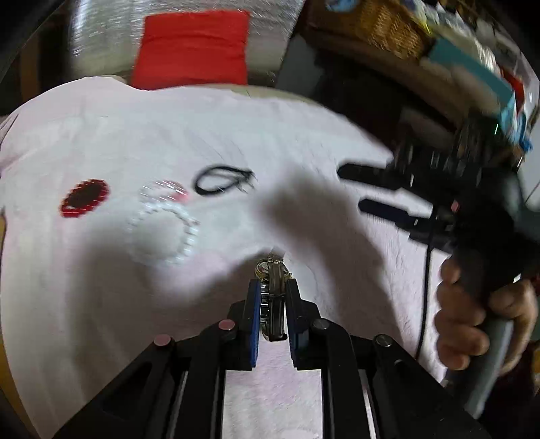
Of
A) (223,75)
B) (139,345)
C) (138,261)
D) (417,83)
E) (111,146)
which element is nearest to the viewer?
(139,345)

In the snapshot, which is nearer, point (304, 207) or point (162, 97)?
point (304, 207)

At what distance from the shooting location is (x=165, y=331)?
0.124m

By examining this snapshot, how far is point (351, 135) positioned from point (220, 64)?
0.493 meters

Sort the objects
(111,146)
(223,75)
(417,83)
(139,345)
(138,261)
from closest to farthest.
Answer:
(139,345)
(138,261)
(111,146)
(417,83)
(223,75)

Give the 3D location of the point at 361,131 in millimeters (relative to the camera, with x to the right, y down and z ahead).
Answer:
(234, -254, 445)

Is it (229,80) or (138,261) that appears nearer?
(138,261)

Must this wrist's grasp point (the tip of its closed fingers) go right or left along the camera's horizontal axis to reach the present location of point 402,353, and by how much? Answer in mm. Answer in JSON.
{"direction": "right", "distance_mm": 48}

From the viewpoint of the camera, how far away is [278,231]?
0.200 meters

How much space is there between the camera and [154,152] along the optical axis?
22.5cm

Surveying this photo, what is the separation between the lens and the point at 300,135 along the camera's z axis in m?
0.330

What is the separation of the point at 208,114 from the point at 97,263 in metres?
0.291

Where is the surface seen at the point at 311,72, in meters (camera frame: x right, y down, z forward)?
(0.201, -0.781, 0.777)

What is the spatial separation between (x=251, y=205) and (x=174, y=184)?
86 millimetres

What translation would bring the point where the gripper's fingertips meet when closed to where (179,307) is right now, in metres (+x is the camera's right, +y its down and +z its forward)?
(-0.067, 0.021, 0.007)

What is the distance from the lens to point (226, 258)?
169 millimetres

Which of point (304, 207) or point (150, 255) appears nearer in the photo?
point (150, 255)

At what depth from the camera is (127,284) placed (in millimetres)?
133

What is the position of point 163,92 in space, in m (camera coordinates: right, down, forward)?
(-0.252, -0.330, 0.360)

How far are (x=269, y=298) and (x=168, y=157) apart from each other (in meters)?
0.210

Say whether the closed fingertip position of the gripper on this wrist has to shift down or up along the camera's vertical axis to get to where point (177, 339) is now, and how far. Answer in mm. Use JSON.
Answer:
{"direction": "down", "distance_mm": 42}

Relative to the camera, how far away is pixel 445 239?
0.139 meters

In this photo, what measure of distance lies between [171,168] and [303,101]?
1.613ft

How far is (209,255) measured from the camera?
0.547ft

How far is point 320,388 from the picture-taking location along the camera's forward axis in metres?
0.124

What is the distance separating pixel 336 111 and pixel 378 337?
1.084m

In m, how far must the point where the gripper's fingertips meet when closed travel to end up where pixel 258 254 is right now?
0.052
